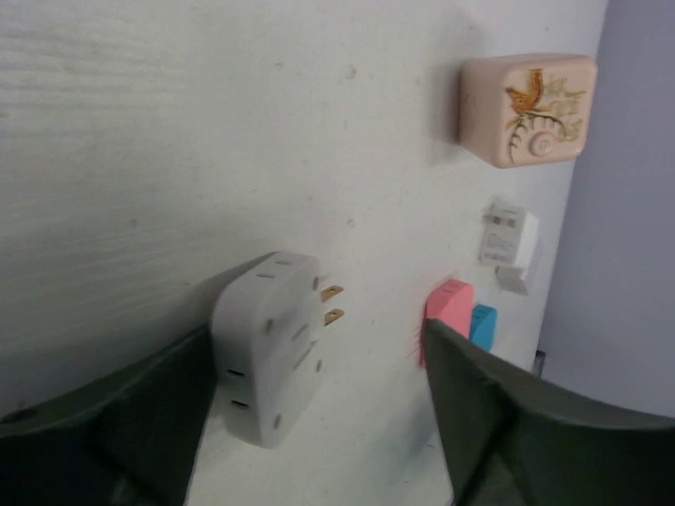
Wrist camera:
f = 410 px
The gap between the jaw tips and the blue cube socket seen at 483,316 is about 266 mm.
The white adapter seen at 268,318 sits 21 mm from the gripper's fingertips.
